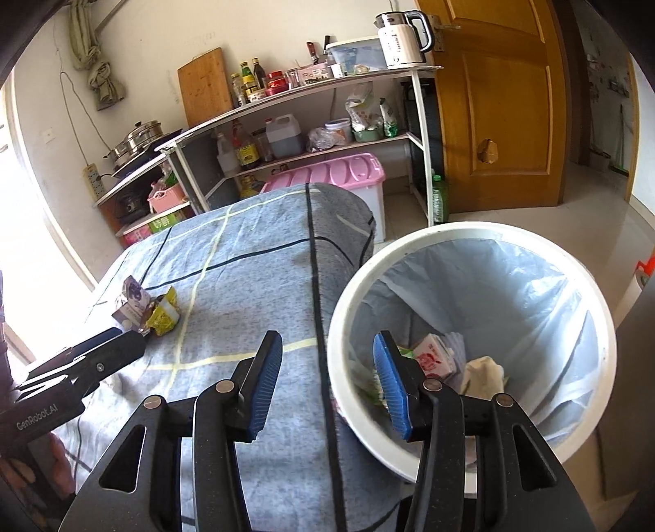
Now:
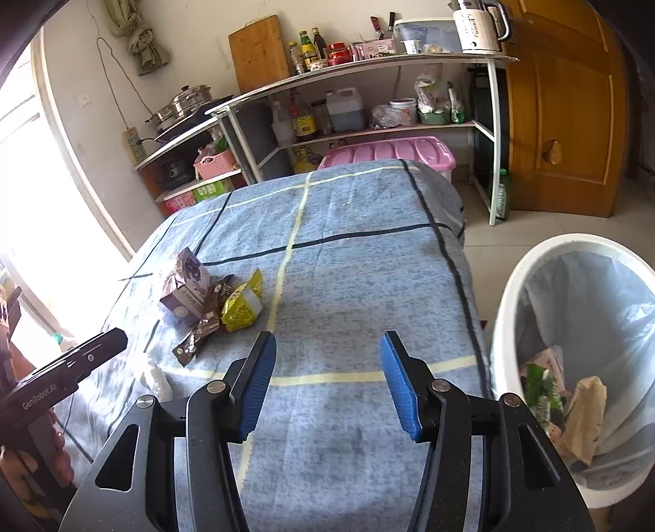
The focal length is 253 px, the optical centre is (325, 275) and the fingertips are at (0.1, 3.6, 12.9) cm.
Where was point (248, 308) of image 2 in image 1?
[167, 316]
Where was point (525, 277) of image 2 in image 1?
[375, 271]
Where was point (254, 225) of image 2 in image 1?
[184, 254]
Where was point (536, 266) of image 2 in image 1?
[392, 259]
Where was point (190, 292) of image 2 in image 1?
[131, 308]
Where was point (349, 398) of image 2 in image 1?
[225, 372]
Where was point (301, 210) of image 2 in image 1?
[218, 239]
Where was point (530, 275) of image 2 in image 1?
[384, 268]
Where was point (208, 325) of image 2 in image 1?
[143, 331]
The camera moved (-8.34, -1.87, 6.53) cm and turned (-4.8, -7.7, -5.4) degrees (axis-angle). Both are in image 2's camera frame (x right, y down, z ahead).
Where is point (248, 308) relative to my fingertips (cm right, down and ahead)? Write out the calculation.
In image 1: (167, 316)
Lens distortion: too large to triangulate
Estimated depth ≈ 20.2 cm
Right of the camera ≈ -6.5 cm
Down from the camera ≈ 2.7 cm
Offset = (right, down, depth) - fingertips = (-6.5, 2.7, 20.2) - (0.1, 3.6, 12.9) = (-6.6, -0.9, 7.3) cm
If I closed now, would that point be between the fingertips? no
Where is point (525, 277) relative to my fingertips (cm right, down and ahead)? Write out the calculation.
In image 1: (375, 271)
Lens distortion: too large to triangulate
Estimated depth ≈ 15.2 cm
Right of the camera ≈ 15.6 cm
Down from the camera ≈ 0.1 cm
Offset = (right, down, depth) - fingertips = (15.6, 0.1, 15.2) - (0.1, 3.6, 12.9) = (15.5, -3.5, 2.3) cm
If I closed now, would that point be between the fingertips? no
